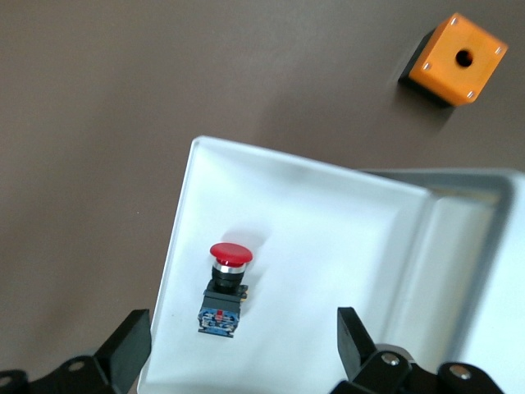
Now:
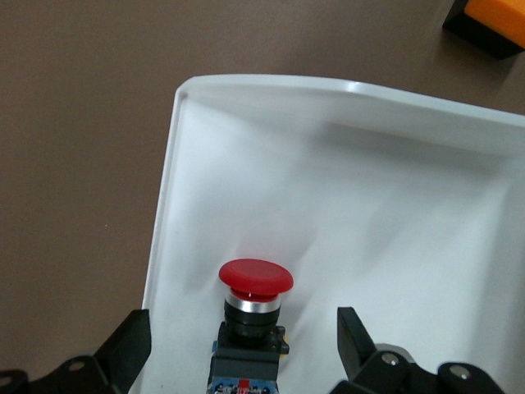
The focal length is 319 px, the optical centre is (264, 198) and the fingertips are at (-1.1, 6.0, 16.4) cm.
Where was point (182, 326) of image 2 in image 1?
[187, 280]
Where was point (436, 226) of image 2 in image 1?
[350, 231]
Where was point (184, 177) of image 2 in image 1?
[194, 192]
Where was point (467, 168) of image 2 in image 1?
[372, 197]
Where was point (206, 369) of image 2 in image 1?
[199, 303]
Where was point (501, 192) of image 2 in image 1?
[393, 213]
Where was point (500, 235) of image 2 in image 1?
[390, 238]
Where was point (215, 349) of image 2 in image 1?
[205, 293]
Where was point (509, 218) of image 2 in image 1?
[395, 229]
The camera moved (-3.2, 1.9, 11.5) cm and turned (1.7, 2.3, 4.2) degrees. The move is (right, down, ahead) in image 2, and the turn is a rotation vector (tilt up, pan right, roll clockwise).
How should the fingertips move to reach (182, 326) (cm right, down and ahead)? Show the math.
Match in image 1: (187, 280)
Lens distortion: small
Without the rotation = (187, 280) rotated by (-1.7, -2.3, -4.2) degrees = (179, 297)
Shift in y = 297 - 326 = -29 px
Pixels from centre = 297 - 198 = 99 px
Depth = (focal length * move down - pixels from centre * move ahead) / shift = (319 * 1.9 - 99 * 11.5) / (-29) = (606.1 - 1138.5) / (-29) = -532.4 / (-29) = 18.4 cm
Right of the camera = (x - centre x) * depth / focal length = (182 - 264) * 18.4 / 319 = -4.7 cm
Down from the camera = (y - centre y) * depth / focal length = (326 - 198) * 18.4 / 319 = 7.4 cm
Offset = (right, down, depth) - fingertips = (-4.7, 7.4, 18.4) - (-1.1, 6.0, 16.4) = (-3.6, 1.4, 2.0) cm
Is that point where the fingertips would close? no
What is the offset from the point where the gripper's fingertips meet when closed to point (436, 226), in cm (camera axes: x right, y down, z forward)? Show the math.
Match in image 1: (350, 231)
Lens distortion: small
Without the rotation = (350, 231) rotated by (-1.7, -2.3, -4.2) degrees = (339, 234)
Shift in x = 339 - 436 = -97 px
Pixels from centre = 339 - 264 = 75 px
Depth = (focal length * move right - pixels from centre * move ahead) / shift = (319 * (-3.2) - 75 * 11.5) / (-97) = (-1020.8 - 862.5) / (-97) = -1883.3 / (-97) = 19.4 cm
Right of the camera: about 10.6 cm
Down from the camera: about 1.8 cm
Offset = (right, down, depth) - fingertips = (10.6, 1.8, 19.4) - (-1.1, 6.0, 16.4) = (11.7, -4.2, 3.0) cm
Is that point where the fingertips would close? no
